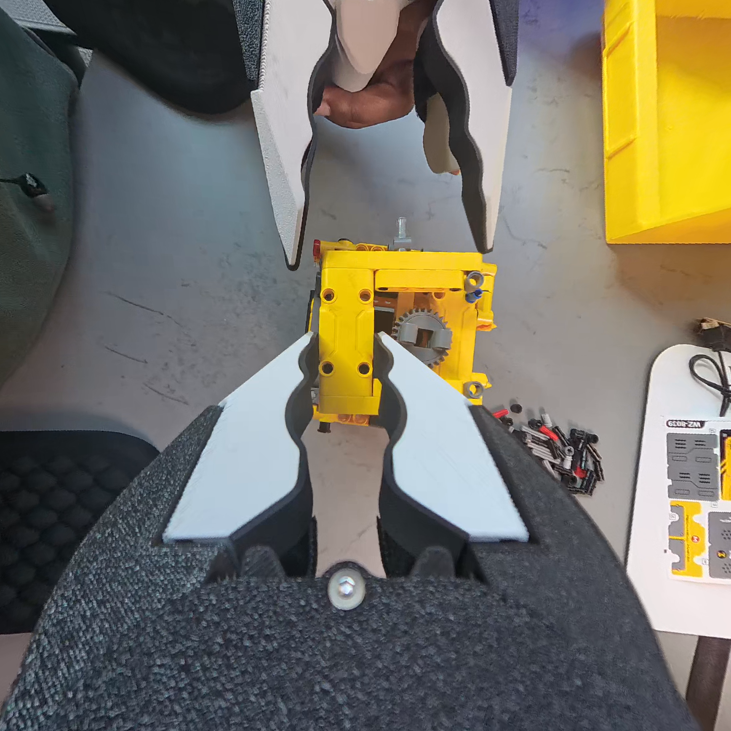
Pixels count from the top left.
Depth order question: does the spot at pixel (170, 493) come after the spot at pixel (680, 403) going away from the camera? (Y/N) N
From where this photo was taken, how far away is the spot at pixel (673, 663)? roughly 281 mm
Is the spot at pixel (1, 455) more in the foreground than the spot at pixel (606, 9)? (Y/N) Y
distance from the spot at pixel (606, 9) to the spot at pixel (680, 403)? roughly 302 mm
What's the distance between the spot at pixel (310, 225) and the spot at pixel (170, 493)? roughly 233 mm
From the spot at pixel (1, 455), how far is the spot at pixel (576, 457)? roughly 405 mm
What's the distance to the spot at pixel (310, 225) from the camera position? roughly 259 mm
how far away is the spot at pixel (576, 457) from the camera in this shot roughly 274 mm
